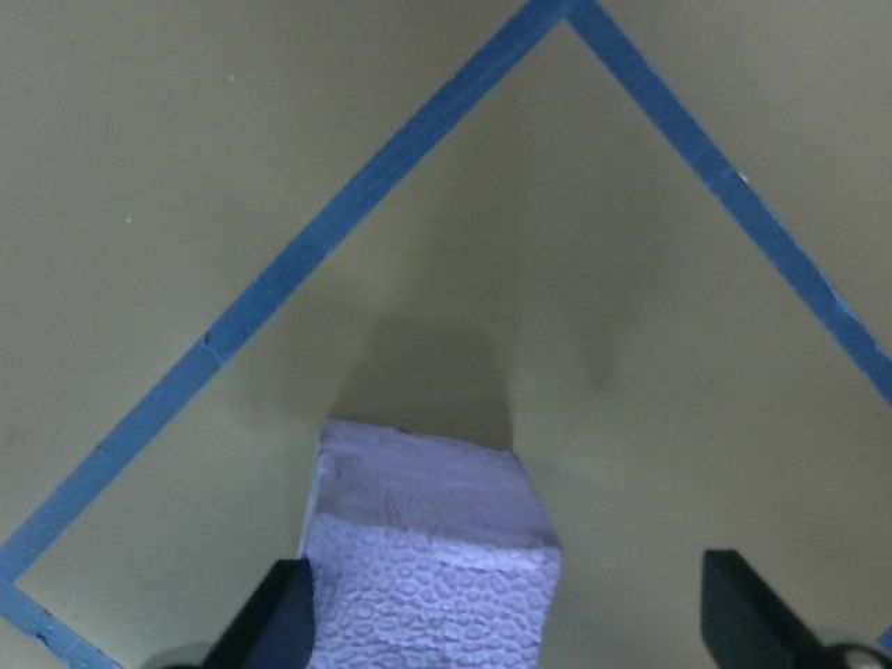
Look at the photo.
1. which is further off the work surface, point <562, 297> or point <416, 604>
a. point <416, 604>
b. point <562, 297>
a. point <416, 604>
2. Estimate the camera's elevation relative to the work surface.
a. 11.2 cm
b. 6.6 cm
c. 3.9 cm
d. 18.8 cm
d. 18.8 cm
